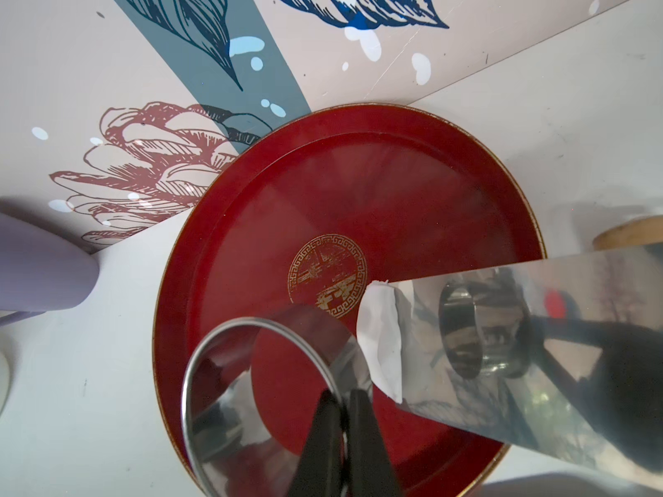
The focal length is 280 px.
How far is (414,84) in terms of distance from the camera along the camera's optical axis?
0.889ft

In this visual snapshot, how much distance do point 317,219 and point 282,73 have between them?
125 mm

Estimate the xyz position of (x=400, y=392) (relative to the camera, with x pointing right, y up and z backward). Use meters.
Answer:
(0.040, -0.077, -0.159)

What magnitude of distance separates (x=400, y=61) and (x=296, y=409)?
0.29m

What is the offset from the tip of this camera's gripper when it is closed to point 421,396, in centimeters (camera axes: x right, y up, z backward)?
(4.3, -2.7, -5.4)

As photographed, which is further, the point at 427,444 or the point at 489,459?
the point at 427,444

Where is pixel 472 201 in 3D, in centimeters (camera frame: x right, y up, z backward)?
(11.0, 3.4, -21.0)

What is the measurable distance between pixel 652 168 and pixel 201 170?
383mm

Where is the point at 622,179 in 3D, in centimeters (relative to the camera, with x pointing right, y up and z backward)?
(20.4, 4.5, -18.1)

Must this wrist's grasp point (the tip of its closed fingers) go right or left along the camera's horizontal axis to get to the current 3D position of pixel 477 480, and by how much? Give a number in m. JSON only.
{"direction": "right", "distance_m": 0.066}

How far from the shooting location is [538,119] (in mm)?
219

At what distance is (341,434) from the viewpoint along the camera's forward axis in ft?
0.25

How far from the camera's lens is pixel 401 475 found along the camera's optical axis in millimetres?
164

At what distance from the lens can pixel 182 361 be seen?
0.25m

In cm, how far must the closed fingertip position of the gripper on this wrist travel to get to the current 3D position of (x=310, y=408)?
12.1

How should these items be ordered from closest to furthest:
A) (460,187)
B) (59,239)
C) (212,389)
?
(212,389)
(460,187)
(59,239)

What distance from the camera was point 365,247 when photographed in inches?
9.06

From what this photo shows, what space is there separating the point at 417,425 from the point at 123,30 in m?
0.32

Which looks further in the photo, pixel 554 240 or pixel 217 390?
pixel 554 240

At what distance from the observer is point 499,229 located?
19.4 cm

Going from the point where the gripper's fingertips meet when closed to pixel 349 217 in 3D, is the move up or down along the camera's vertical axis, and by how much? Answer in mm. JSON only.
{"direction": "up", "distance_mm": 75}

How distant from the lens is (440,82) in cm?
27.0

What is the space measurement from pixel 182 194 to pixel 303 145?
0.485 ft

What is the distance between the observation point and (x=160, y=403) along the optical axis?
21.8 cm

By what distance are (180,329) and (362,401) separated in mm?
229

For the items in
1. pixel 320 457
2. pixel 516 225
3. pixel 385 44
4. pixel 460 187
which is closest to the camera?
pixel 320 457
